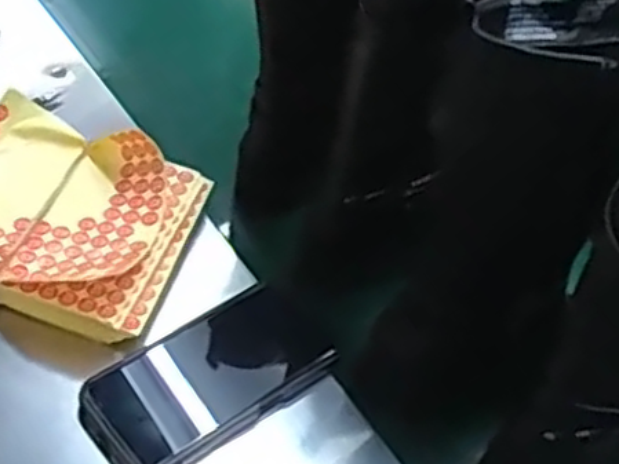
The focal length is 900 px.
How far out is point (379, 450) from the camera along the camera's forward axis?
0.798 m

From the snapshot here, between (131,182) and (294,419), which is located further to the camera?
(294,419)

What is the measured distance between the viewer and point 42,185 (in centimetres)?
63.5

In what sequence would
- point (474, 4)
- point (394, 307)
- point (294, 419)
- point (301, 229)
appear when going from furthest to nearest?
1. point (294, 419)
2. point (301, 229)
3. point (394, 307)
4. point (474, 4)

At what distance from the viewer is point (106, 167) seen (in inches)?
26.01

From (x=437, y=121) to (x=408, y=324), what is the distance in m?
0.174

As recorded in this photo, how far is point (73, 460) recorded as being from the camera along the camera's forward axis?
0.522m

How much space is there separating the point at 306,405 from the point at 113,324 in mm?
308

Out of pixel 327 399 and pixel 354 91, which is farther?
pixel 327 399

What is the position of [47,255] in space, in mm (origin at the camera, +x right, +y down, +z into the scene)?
(-178, 16, 600)

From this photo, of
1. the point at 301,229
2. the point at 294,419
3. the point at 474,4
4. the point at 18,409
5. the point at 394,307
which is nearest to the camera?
the point at 474,4

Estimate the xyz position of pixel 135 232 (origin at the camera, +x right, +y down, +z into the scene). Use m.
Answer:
(-0.121, 0.000, 0.621)

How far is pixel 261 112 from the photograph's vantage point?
0.665 meters

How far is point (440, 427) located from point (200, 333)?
33.6 cm

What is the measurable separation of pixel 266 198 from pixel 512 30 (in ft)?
1.016

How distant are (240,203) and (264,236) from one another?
3.4cm

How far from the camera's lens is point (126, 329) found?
58.0cm

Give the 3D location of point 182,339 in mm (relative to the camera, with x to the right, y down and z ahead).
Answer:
(-126, 107, 885)

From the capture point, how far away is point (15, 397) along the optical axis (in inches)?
21.76

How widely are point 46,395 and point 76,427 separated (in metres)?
0.034

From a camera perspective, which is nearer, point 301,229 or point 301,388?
point 301,388

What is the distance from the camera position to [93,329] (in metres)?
0.578

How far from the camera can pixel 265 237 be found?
0.750 m
